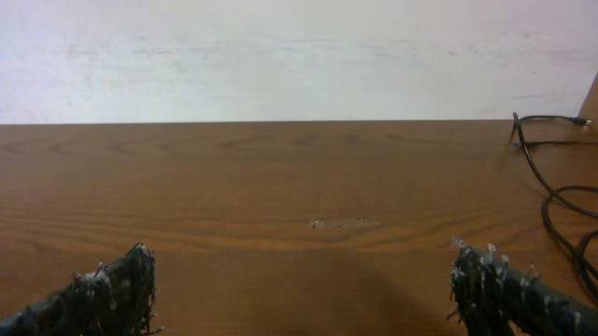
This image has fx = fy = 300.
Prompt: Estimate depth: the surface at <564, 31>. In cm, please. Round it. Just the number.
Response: 53

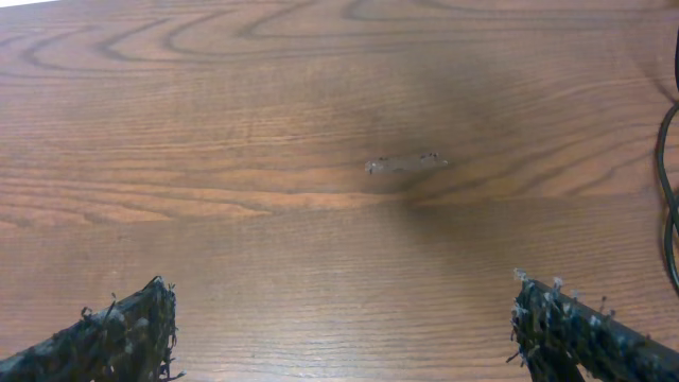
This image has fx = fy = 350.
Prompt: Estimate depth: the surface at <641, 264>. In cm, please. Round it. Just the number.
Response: 29

